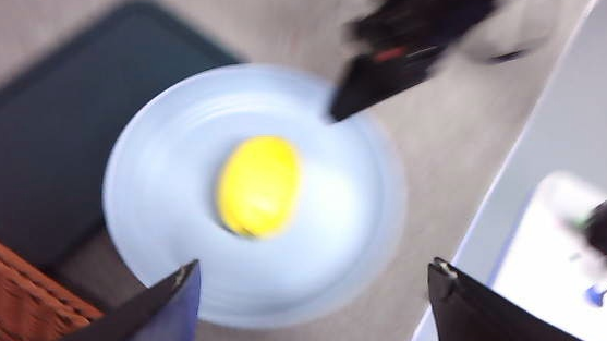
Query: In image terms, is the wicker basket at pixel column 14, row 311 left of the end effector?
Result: yes
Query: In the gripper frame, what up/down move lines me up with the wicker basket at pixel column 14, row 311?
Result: Down: 5 inches.
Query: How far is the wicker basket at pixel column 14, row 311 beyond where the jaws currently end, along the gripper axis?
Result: 6 inches.
